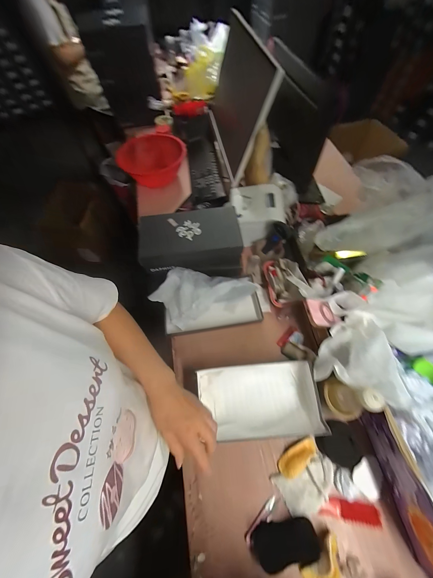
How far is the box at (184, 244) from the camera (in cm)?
67.2
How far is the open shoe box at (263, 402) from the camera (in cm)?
54.1
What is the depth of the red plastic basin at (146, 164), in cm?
96.3
